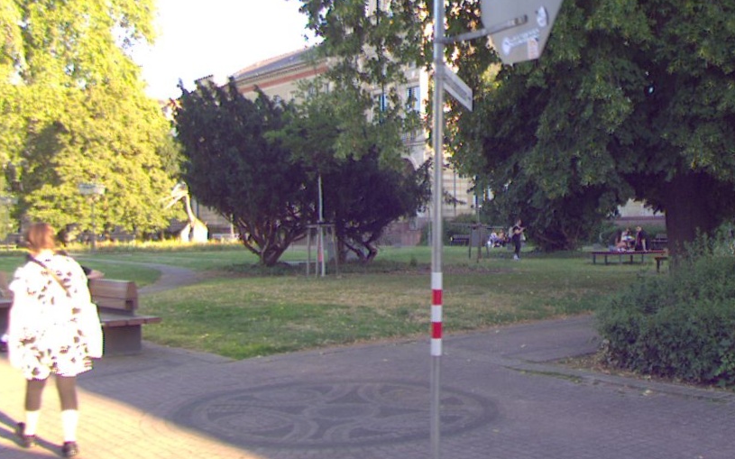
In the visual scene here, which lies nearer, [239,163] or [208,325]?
[208,325]

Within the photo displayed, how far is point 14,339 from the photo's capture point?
6.49 m

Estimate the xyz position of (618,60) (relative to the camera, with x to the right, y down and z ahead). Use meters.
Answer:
(3.94, -2.55, 13.83)

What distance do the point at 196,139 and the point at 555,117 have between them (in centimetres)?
1242

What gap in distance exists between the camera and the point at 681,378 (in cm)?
841

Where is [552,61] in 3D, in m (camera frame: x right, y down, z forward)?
(2.97, -2.58, 14.16)

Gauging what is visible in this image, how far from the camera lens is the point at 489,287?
16771 mm

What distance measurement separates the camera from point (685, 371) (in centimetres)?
848

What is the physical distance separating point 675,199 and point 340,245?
1585 centimetres

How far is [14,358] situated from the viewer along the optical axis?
6455mm

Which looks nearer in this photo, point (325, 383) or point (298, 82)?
point (325, 383)

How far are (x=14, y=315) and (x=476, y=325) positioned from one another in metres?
7.35

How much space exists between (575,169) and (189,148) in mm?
12928

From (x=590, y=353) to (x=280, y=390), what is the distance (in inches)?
143

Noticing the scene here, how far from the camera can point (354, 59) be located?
16.0 metres

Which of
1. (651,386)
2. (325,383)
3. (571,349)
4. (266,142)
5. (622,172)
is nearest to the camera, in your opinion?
(651,386)

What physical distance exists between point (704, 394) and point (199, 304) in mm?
9243

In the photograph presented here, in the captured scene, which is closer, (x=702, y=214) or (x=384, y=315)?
(x=384, y=315)

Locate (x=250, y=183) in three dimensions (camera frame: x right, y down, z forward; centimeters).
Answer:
(-287, -109, 2260)

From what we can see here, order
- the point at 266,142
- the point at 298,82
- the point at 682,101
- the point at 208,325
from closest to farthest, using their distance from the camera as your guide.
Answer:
1. the point at 208,325
2. the point at 682,101
3. the point at 298,82
4. the point at 266,142

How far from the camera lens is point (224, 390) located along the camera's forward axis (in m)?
8.59

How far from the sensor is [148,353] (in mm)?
11126

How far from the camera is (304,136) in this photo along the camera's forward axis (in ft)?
68.4
